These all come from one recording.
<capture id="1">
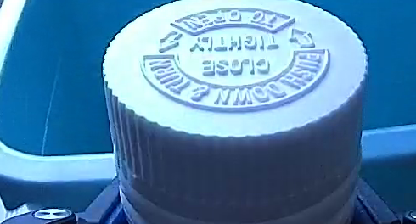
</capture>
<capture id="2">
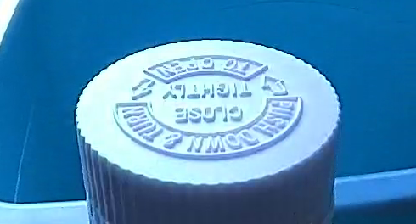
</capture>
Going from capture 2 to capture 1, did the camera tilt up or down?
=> Down.
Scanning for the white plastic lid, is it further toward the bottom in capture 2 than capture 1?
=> Yes.
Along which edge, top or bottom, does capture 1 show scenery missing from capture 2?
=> Bottom.
